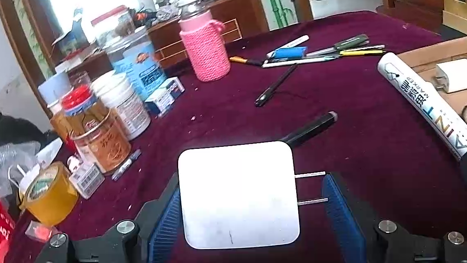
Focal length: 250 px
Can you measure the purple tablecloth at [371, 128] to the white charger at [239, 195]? 23.5 centimetres.
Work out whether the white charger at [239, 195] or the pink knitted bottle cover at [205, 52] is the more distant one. The pink knitted bottle cover.
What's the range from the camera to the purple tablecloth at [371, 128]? 28.0 centimetres.
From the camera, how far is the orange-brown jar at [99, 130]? 32.1 centimetres.
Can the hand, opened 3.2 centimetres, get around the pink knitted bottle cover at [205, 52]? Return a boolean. False
